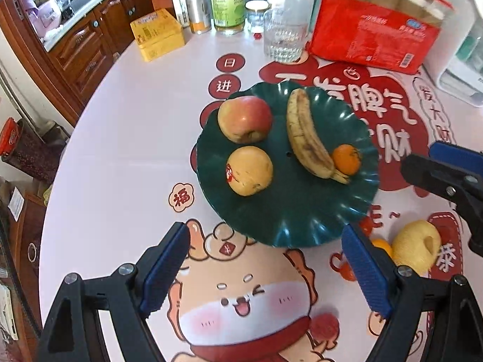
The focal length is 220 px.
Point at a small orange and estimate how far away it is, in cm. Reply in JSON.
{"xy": [346, 156], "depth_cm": 25.5}
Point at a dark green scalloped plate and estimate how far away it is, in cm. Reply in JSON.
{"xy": [302, 209], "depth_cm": 25.6}
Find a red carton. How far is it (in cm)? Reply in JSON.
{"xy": [377, 18], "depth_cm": 27.7}
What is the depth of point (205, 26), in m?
0.415
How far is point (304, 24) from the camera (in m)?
0.321
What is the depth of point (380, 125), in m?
0.327
